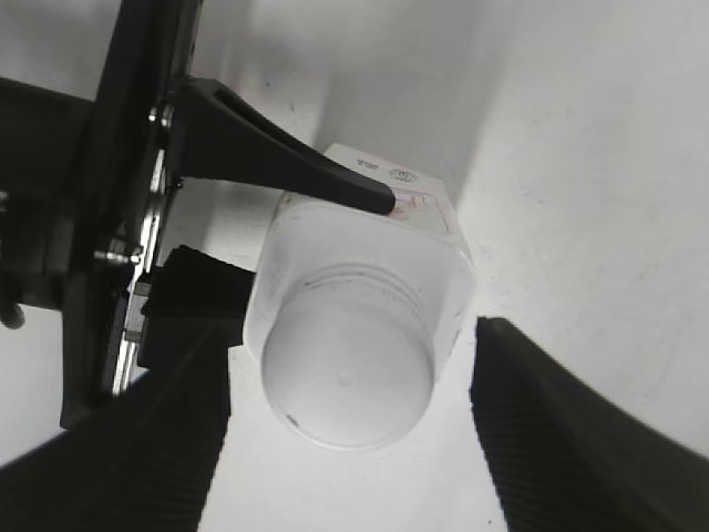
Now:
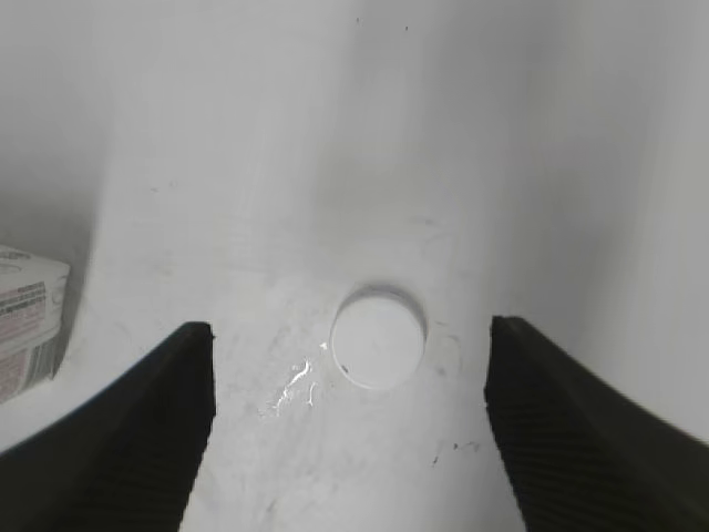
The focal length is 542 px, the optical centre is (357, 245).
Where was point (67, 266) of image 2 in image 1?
[443, 183]
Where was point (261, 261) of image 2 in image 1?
[653, 194]
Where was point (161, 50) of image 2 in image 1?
out of view
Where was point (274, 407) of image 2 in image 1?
[626, 334]
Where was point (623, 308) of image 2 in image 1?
out of view
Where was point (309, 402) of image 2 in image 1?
[664, 333]
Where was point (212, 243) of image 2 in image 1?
[604, 171]
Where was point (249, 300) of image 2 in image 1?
[629, 233]
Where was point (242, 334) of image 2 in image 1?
[612, 264]
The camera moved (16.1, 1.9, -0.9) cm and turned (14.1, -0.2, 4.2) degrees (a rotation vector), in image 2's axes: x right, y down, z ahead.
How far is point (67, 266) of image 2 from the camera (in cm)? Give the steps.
Same point in image 1: (443, 183)
Lens distortion: small
Without the rotation = (443, 183) rotated by (-14.1, 0.2, -4.2) degrees = (445, 311)
Parallax in x = 445 - 67 = 378 px
Pixels from centre = 445 - 357 = 88 px
Depth = (focal length * move right - pixels from centre * move ahead) / parallax = (542 * 16.1 - 88 * (-0.9)) / 378 = (8726.2 - (-79.2)) / 378 = 8805.4 / 378 = 23.3 cm
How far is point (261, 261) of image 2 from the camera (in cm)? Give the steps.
Same point in image 1: (653, 194)
Lens distortion: small
Without the rotation = (653, 194) rotated by (-14.1, 0.2, -4.2) degrees = (657, 306)
Parallax in x = 657 - 261 = 396 px
Pixels from centre = 657 - 357 = 300 px
Depth = (focal length * move right - pixels from centre * move ahead) / parallax = (542 * 16.1 - 300 * (-0.9)) / 396 = (8726.2 - (-270)) / 396 = 8996.2 / 396 = 22.7 cm
